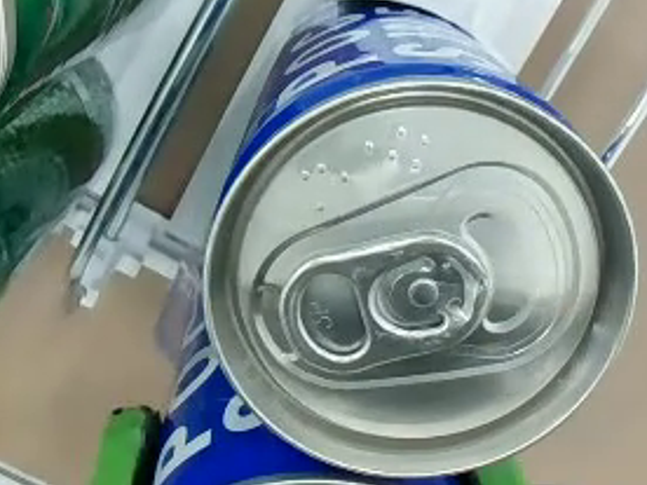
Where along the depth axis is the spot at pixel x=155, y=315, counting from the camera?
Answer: Close to 0.258 metres.
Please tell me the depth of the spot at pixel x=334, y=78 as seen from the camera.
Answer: 0.099 metres.
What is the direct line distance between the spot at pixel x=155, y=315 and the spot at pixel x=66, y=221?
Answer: Approximately 0.040 metres.
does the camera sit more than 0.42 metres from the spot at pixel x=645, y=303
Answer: No.
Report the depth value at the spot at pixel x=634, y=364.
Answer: 0.263 metres or so.
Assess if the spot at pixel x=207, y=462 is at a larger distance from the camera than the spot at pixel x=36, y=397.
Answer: No.
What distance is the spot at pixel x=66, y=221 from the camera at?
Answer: Maybe 0.243 metres.
